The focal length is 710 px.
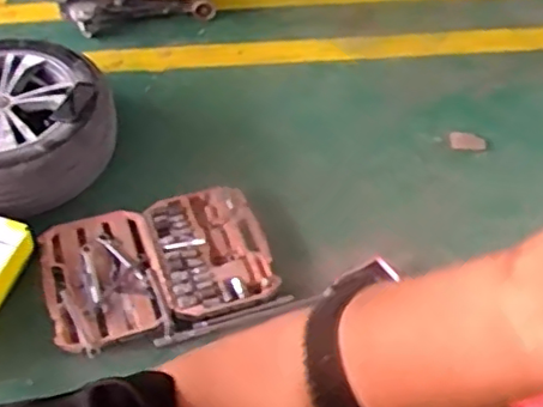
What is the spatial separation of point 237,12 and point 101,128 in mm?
794

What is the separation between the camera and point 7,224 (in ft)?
5.540

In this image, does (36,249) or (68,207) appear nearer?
(36,249)

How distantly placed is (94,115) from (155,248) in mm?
387

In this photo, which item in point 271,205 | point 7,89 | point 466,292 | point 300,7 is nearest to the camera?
point 466,292

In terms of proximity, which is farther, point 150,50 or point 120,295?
point 150,50

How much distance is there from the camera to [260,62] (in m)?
2.212

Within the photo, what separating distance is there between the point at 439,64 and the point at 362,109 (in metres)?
0.258

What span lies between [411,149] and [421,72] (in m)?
0.233

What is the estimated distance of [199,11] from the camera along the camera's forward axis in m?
2.300

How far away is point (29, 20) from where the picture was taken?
2.140 m

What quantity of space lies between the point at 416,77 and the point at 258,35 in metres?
0.563

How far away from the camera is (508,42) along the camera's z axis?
2.415 meters

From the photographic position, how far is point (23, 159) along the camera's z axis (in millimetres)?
1721

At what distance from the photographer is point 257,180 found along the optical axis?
6.816 feet

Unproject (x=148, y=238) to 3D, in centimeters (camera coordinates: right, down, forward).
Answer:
(-31.2, 8.9, 176.9)

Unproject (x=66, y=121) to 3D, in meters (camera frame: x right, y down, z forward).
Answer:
(-0.530, -0.213, 1.800)

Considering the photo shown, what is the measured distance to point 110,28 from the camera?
222.6cm

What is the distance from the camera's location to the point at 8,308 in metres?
1.674

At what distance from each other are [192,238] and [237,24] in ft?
3.046

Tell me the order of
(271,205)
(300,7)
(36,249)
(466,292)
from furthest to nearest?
(300,7) → (271,205) → (36,249) → (466,292)

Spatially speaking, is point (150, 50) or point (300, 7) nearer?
point (150, 50)

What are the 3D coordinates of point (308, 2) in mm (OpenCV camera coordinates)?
(132, -720, 2554)
